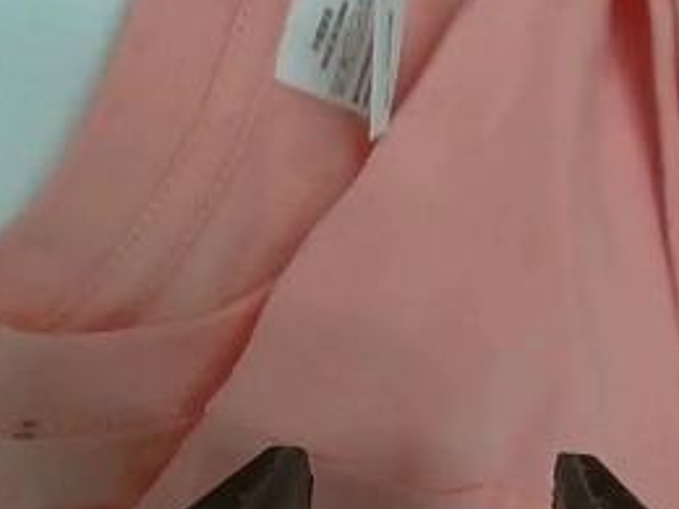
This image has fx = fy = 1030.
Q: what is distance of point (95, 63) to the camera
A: Roughly 19.4 centimetres from the viewpoint.
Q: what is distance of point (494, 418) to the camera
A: Looks like 20.9 centimetres.
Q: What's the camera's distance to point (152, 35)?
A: The depth is 19.3 centimetres.
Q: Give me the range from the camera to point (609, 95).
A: 20.6 centimetres.
